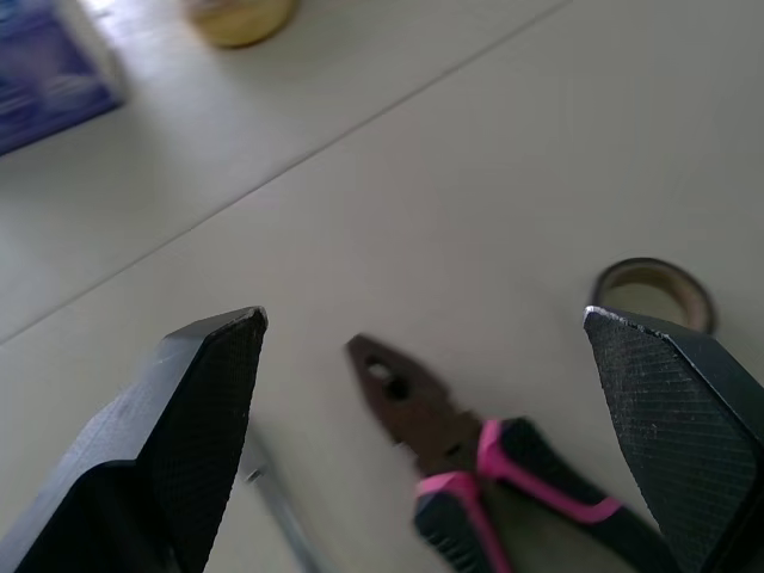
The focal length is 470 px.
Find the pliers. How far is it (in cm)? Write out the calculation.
Position in the image: (462, 450)
Edge pixels: (434, 548), (538, 429)
Span in the image = √((538 − 434)² + (548 − 429)²) = 158 px
True span ≈ 4.7 cm
Distance = focal length × true span / span in the image = 470 × 4.7 / 158 = 14.0 cm
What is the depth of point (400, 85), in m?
0.270
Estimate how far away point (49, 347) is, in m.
0.208
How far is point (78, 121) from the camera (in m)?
0.291
